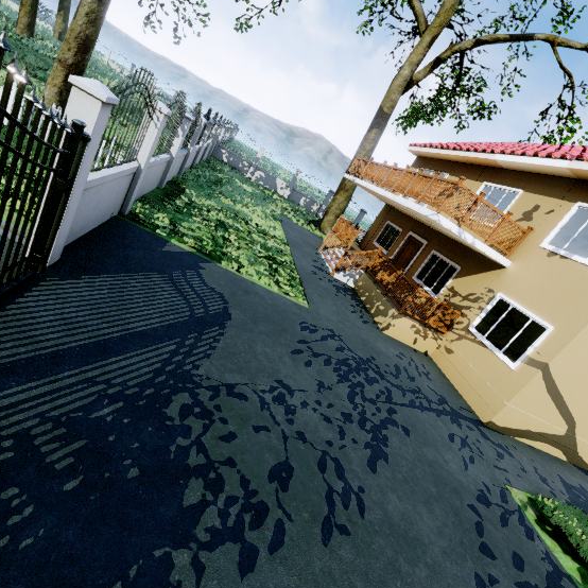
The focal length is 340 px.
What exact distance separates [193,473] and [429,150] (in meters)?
17.1

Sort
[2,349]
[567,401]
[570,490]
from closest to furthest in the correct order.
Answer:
[2,349] → [570,490] → [567,401]

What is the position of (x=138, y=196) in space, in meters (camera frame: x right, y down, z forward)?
(-4.10, -2.57, 8.85)

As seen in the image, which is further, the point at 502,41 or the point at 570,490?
the point at 502,41

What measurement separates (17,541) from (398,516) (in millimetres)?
4032

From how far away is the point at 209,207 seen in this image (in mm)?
12363

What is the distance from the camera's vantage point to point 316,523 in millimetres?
3686

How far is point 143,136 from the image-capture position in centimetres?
701

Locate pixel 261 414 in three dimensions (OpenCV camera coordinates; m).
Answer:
(-0.44, 1.64, 4.65)

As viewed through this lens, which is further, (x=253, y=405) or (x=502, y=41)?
(x=502, y=41)

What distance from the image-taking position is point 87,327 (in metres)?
4.28

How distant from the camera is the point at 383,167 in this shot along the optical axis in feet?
46.3

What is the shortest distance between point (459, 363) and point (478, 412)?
5.20 feet

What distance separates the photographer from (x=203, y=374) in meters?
4.70

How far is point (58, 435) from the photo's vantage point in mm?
3013

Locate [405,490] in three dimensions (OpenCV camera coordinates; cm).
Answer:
(160, 281, 494)

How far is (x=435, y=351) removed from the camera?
11.3 meters

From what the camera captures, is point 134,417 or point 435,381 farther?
point 435,381

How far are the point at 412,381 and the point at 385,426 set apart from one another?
2.85m

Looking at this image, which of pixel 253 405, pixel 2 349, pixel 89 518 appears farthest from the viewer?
pixel 253 405

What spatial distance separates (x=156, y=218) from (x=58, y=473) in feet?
22.6

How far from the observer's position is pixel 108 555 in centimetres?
251

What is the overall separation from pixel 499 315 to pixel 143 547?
1011 centimetres
